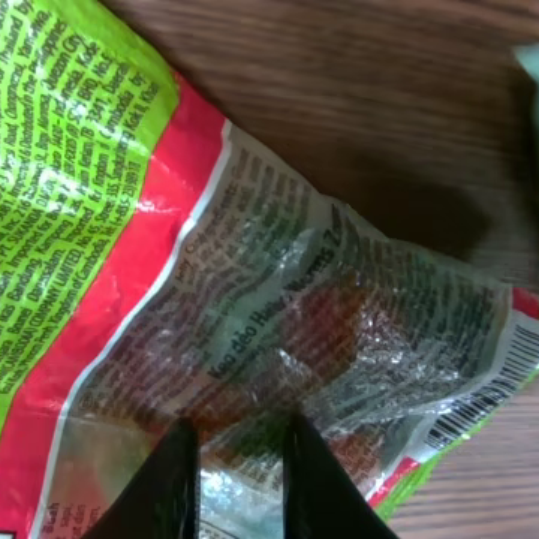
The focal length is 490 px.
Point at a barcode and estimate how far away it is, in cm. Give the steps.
Location: (532, 346)
Edge pixels: (432, 449), (538, 334)
Span in the image = √((538 - 432)² + (449 - 334)²) = 156 px
True span ≈ 3.1 cm
Depth = focal length × true span / span in the image = 490 × 3.1 / 156 = 9.7 cm
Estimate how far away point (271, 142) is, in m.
0.096
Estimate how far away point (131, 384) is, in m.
0.090
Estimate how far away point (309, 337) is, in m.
0.089
